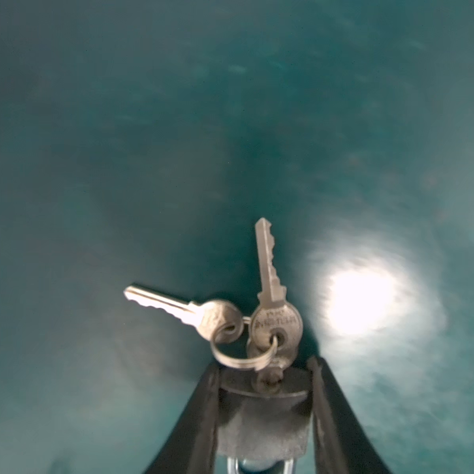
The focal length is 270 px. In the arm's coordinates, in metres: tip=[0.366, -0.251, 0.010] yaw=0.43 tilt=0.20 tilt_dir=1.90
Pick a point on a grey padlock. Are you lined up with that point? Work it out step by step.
Grey padlock: pixel (264, 422)
Going straight down, the gripper lands at: (259, 381)
Error right in the image ≈ 0.002 m
Error up in the image ≈ -0.001 m
Image right, in the arm's axes = (cos(yaw), sin(yaw)) = (cos(0.43), sin(0.43)) = (0.909, 0.417)
Image up, in the arm's axes = (-sin(yaw), cos(yaw)) = (-0.417, 0.909)
Move = error right × image right + error up × image up = 0.002 × (0.909, 0.417) + (-0.001) × (-0.417, 0.909) = (0.002, 0.000) m
Goal = tip + move = (0.366, -0.251) + (0.002, 0.000) = (0.368, -0.251) m
Length of the move = √(0.002² + 0.000²) = 0.002 m
Lined up (within 0.02 m)? 0.002 < 0.02, so yes
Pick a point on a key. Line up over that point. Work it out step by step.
Key: pixel (212, 315)
Going straight down, the gripper lands at: (259, 381)
Error right in the image ≈ -0.016 m
Error up in the image ≈ 0.024 m
Image right, in the arm's axes = (cos(yaw), sin(yaw)) = (cos(0.43), sin(0.43)) = (0.909, 0.417)
Image up, in the arm's axes = (-sin(yaw), cos(yaw)) = (-0.417, 0.909)
Move = error right × image right + error up × image up = -0.016 × (0.909, 0.417) + 0.024 × (-0.417, 0.909) = (-0.025, 0.015) m
Goal = tip + move = (0.366, -0.251) + (-0.025, 0.015) = (0.341, -0.236) m
Length of the move = √((-0.025)² + 0.015²) = 0.029 m
Lined up to begin with (within 0.02 m)? 0.029 ≥ 0.02, so no
